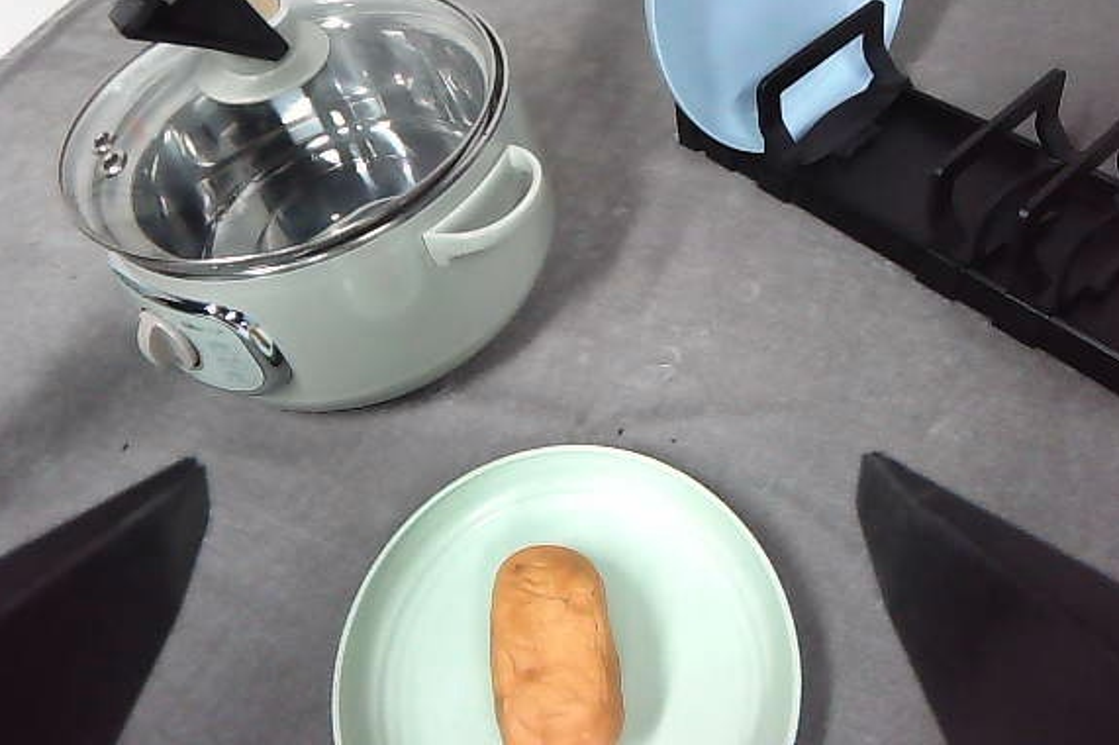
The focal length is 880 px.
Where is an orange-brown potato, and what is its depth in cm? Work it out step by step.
Position in the image: (551, 647)
Opposite edges: (490, 652), (613, 641)
Apparent size = √((613 - 490)² + (652 - 641)²) = 123 px
Actual size ≈ 5.0 cm
Distance from the camera = focal length · actual size / apparent size = 880 · 5.0 / 123 = 35.8 cm
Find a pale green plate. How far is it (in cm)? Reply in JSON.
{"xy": [696, 598], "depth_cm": 40.0}
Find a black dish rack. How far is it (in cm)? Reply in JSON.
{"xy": [982, 210], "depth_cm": 49.4}
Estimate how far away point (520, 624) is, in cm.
36.5
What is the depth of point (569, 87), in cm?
68.2
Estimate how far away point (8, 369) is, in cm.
60.5
